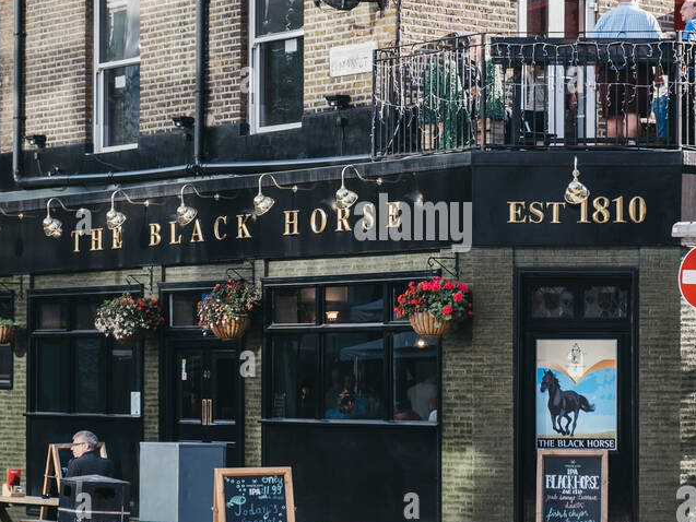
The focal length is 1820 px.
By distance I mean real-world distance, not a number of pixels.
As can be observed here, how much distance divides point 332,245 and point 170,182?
9.25ft

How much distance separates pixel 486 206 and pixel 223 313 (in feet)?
12.1

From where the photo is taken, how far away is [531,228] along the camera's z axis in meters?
17.5

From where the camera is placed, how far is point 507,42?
17722 millimetres

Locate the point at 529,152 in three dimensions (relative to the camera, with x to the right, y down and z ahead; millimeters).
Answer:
(1747, -1047, 17472)

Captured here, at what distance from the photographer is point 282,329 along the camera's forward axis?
19.7 metres

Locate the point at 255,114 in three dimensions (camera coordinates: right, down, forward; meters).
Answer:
(-1.04, -1.65, 20.52)

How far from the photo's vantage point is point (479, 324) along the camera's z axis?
17.6 meters

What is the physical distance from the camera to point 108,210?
21.9 m

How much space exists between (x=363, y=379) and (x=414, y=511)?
1.57 m

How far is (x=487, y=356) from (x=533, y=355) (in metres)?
0.46

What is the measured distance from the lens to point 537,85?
1791cm

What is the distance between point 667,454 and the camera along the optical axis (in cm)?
1723

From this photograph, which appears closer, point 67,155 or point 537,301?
point 537,301

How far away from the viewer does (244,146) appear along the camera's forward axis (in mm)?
20549

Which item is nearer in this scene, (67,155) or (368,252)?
(368,252)

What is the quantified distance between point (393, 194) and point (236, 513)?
13.2 ft

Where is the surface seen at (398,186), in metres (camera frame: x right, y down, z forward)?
(0.50, -0.75, 18.22)

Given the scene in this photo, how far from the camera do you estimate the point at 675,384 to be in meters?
17.2

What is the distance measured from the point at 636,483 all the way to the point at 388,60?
4.94m

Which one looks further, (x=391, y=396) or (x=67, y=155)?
(x=67, y=155)
